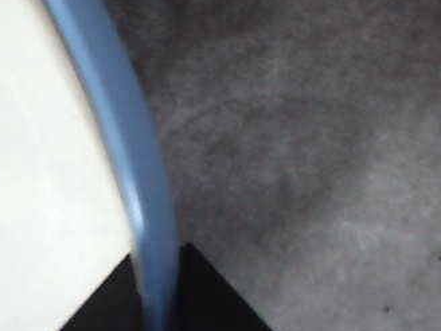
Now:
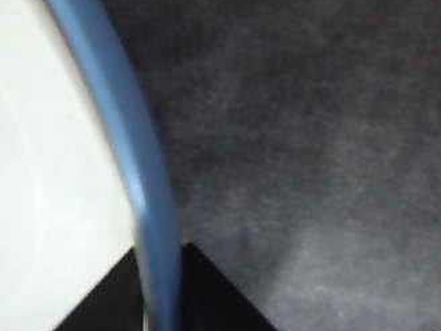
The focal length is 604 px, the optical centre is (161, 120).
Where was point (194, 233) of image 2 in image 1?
[241, 180]
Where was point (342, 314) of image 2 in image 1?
[363, 246]
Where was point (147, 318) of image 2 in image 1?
moved
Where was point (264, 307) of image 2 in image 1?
[297, 244]
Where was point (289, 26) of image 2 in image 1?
[333, 3]
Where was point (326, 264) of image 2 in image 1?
[352, 203]
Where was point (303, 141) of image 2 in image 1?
[339, 98]
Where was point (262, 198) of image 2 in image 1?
[302, 147]
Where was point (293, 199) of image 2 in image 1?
[328, 147]
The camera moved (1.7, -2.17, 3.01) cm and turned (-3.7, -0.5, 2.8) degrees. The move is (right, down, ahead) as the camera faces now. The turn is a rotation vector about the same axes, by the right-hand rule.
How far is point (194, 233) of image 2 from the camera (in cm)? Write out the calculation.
Same point in image 1: (241, 180)
Lens distortion: small
Without the rotation = (241, 180) rotated by (3.7, 0.5, -2.8) degrees = (248, 137)
Disparity in y = 137 − 233 = -96 px
Pixels from centre = 137 − 120 = 17 px
Depth = (focal length × move down − pixels from centre × move ahead) ÷ disparity = (604 × (-2.17) − 17 × 3.01) ÷ (-96) = (-1310.68 − 51.17) ÷ (-96) = -1361.85 ÷ (-96) = 14.2 cm
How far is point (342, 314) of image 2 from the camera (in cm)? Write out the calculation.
Same point in image 1: (363, 246)
Lens distortion: small
Without the rotation = (363, 246) rotated by (3.7, 0.5, -2.8) degrees = (372, 196)
Disparity in y = 196 − 314 = -118 px
Pixels from centre = 196 − 120 = 76 px
Depth = (focal length × move down − pixels from centre × move ahead) ÷ disparity = (604 × (-2.17) − 76 × 3.01) ÷ (-118) = (-1310.68 − 228.76) ÷ (-118) = -1539.44 ÷ (-118) = 13.0 cm
